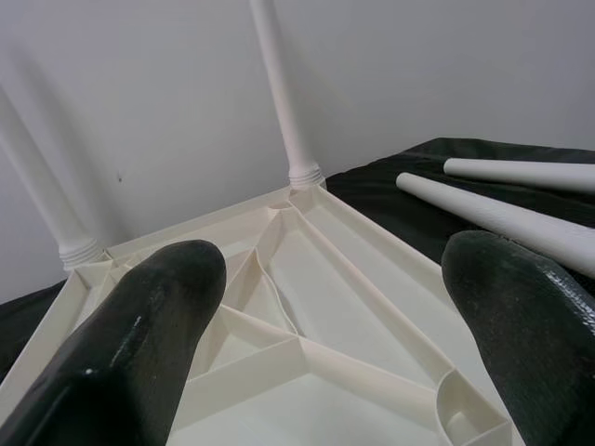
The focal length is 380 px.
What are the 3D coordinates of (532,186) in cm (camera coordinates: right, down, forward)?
(27.7, -4.6, 44.9)

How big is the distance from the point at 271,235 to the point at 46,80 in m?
0.387

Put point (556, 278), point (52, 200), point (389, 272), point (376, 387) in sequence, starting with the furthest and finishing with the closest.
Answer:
point (52, 200), point (389, 272), point (376, 387), point (556, 278)

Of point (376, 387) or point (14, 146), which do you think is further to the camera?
point (14, 146)

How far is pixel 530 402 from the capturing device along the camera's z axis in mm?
70

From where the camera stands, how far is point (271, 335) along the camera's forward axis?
0.292 meters

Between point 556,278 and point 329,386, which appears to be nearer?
point 556,278

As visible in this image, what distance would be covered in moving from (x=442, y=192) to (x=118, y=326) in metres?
0.437

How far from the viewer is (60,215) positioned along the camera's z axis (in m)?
0.477

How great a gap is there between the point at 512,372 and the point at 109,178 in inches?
24.55

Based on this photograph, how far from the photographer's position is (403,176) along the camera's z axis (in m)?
0.538

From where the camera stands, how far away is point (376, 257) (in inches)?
14.69

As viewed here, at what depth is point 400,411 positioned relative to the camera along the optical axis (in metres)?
0.212

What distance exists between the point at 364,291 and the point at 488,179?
282 mm

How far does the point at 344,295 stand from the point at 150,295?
0.910 feet

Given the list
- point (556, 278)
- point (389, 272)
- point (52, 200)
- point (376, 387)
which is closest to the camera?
point (556, 278)

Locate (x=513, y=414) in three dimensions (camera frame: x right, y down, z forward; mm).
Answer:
(43, 38, 76)

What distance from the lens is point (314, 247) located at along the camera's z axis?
0.438m

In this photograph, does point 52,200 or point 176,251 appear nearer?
point 176,251

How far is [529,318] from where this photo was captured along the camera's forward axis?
6.9 cm

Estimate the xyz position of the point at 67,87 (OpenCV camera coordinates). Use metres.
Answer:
(-0.333, -0.195, 0.534)

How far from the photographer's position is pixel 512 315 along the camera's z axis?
7.4 centimetres
